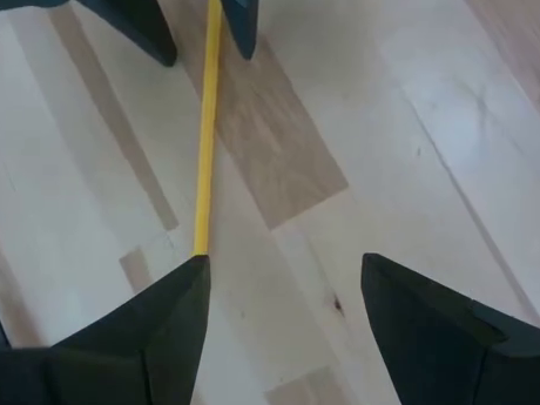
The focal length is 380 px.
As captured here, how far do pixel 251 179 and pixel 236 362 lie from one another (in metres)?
0.10

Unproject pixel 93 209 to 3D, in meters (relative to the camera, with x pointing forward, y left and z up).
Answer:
(0.219, 0.105, -0.004)

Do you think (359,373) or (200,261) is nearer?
(200,261)

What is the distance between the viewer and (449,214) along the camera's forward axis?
0.595ft

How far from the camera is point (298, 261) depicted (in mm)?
195

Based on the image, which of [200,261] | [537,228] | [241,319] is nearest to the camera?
[200,261]

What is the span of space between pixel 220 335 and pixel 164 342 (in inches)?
5.68

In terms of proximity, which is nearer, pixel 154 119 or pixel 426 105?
pixel 426 105

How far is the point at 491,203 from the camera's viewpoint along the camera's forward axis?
7.00 inches

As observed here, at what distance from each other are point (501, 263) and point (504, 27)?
10.7 cm

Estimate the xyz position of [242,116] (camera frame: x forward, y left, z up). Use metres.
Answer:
(0.201, 0.015, 0.045)

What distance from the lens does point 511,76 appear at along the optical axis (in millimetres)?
176

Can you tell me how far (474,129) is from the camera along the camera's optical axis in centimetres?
17.9

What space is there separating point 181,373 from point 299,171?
133mm

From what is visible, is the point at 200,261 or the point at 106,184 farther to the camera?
the point at 106,184

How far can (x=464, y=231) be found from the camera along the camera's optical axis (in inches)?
7.09

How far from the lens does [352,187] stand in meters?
0.19

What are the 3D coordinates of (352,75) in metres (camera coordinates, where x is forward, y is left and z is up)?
(0.190, -0.040, 0.063)

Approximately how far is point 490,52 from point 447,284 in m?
0.11

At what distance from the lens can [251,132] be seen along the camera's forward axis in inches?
7.88

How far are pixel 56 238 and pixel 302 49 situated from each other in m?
0.18

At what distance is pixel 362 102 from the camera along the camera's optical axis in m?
0.19

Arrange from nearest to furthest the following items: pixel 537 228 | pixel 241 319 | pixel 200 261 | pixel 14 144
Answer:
pixel 200 261
pixel 537 228
pixel 241 319
pixel 14 144
